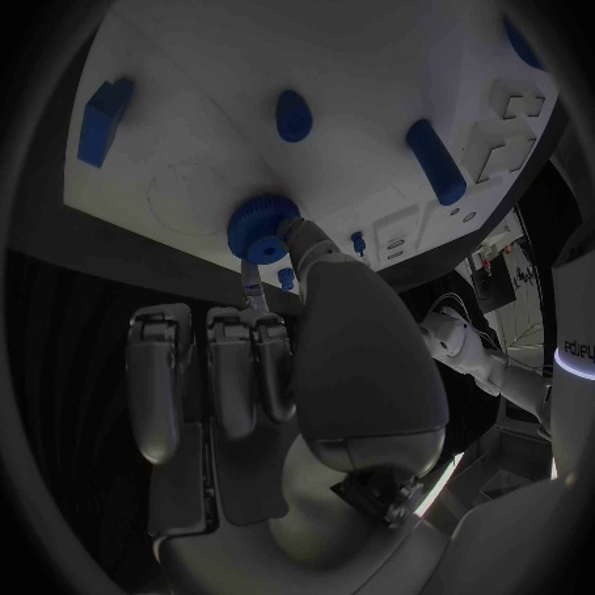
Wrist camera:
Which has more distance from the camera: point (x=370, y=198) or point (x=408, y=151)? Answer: point (x=370, y=198)
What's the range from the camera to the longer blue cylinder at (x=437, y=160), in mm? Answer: 58
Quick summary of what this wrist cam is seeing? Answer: A grey robotic hand is pinching a blue gear at a white board fitted with several other blue parts, with another robot arm in the background.
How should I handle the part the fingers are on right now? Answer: Keep a light, steady pinch on its rim and avoid tilting it so the teeth don't get damaged.
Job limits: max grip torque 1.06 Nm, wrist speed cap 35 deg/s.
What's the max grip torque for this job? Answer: Max grip torque is 1.06 Nm.
